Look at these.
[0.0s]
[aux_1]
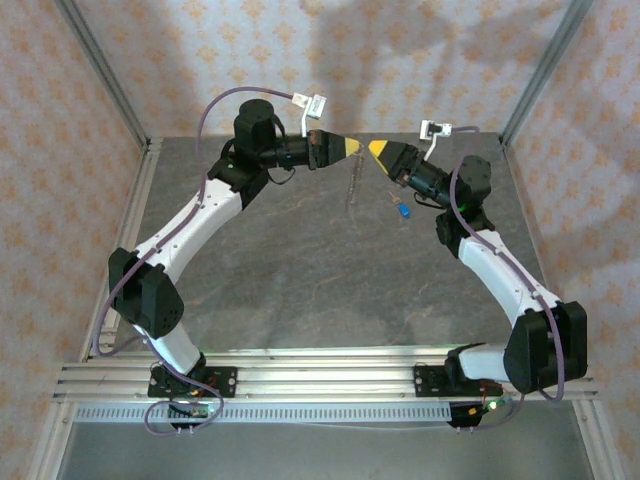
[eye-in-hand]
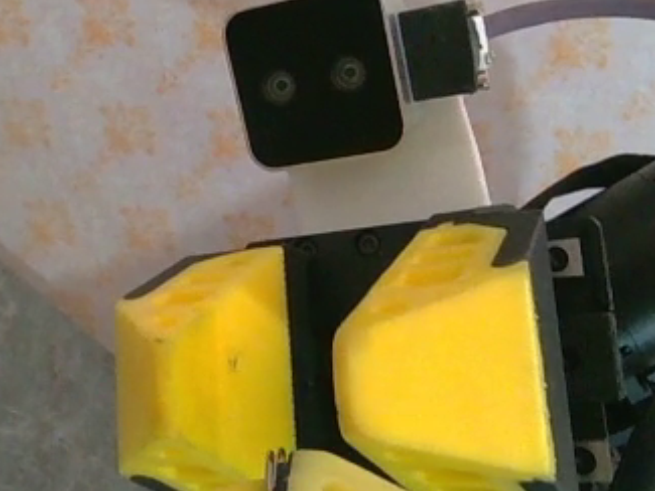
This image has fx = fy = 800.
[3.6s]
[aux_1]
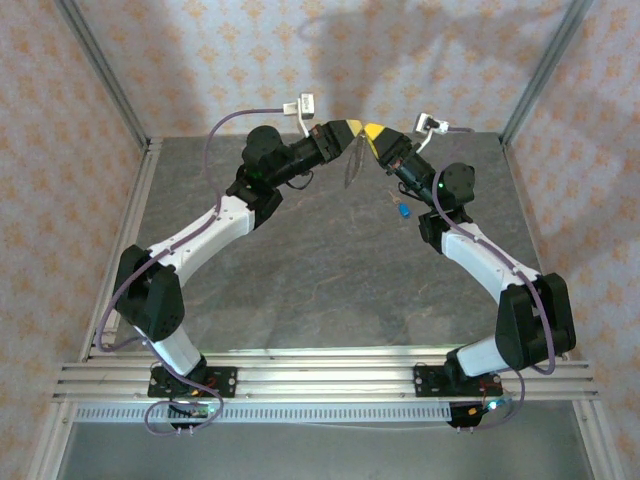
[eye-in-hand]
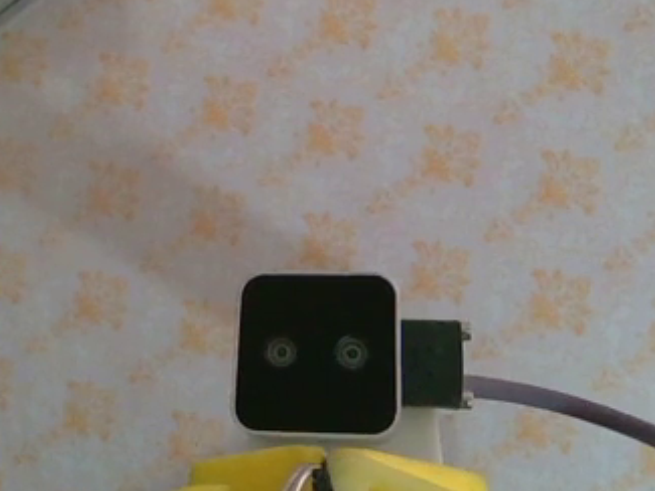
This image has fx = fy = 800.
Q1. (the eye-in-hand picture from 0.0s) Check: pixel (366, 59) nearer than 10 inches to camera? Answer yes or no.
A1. yes

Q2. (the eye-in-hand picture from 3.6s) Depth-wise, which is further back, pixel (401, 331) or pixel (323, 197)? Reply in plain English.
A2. Pixel (323, 197) is further away.

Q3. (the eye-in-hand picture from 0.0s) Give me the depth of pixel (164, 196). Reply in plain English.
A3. Depth: 27 inches.

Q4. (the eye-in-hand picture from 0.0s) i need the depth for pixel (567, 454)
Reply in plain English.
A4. Close to 5 inches.

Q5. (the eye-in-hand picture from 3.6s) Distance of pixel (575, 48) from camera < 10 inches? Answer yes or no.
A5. no

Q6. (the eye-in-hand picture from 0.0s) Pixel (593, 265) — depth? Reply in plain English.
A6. I'd estimate 8 inches.

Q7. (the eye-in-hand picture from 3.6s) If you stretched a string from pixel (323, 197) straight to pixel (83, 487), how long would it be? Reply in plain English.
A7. Approximately 13 inches.

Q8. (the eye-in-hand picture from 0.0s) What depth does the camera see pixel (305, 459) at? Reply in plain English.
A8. 4 inches from the camera.

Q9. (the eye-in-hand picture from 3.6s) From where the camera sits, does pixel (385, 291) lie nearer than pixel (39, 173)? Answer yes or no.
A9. yes

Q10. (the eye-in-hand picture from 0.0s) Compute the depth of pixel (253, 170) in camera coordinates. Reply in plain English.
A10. Its depth is about 27 inches.

